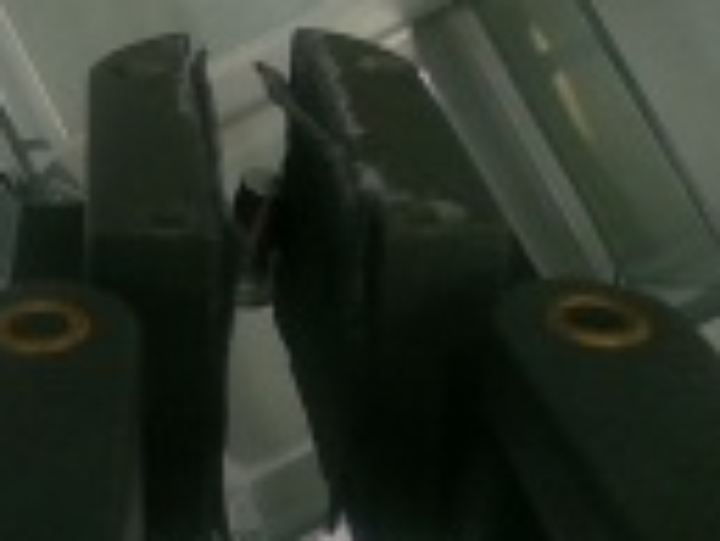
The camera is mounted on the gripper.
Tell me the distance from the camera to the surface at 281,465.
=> 17.2 cm
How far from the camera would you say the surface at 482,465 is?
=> 8.1 cm
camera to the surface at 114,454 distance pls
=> 6.3 cm
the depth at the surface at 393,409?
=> 8.3 cm
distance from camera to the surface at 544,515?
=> 7.0 cm
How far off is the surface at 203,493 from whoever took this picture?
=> 8.1 cm
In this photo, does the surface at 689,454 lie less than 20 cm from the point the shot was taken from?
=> yes
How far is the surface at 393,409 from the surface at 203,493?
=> 1.4 cm
